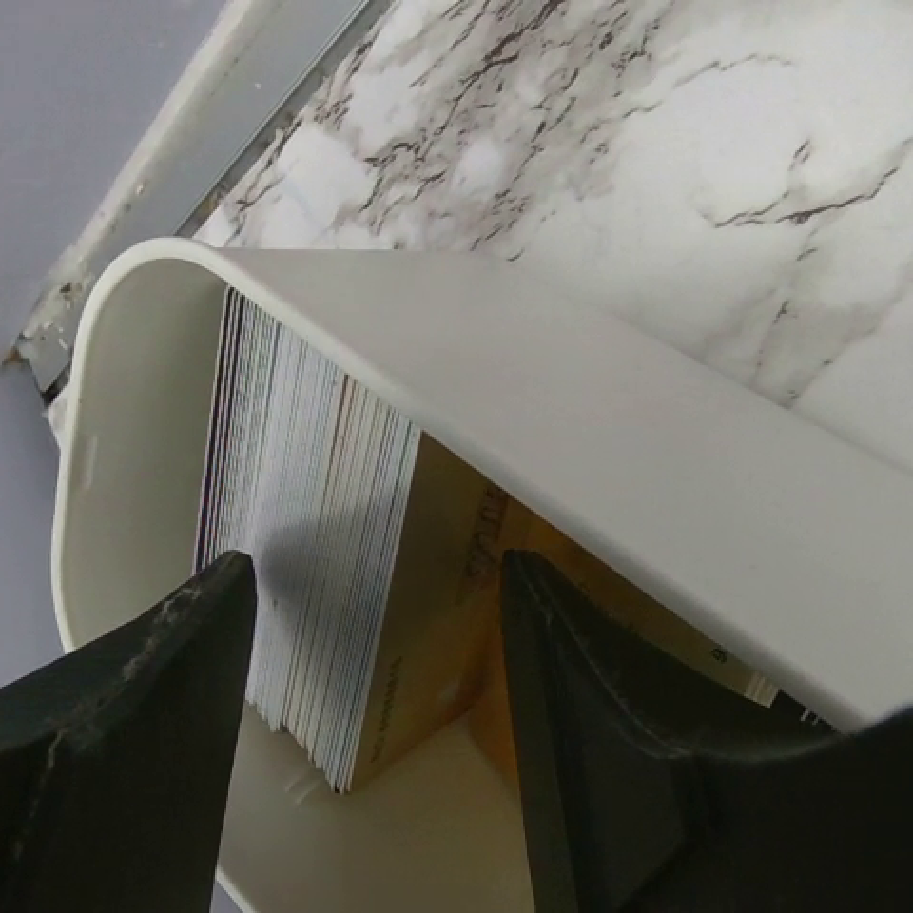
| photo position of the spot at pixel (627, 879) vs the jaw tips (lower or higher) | lower |
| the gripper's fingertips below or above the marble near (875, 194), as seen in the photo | below |
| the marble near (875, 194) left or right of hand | right |
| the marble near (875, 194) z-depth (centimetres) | 12.9 |
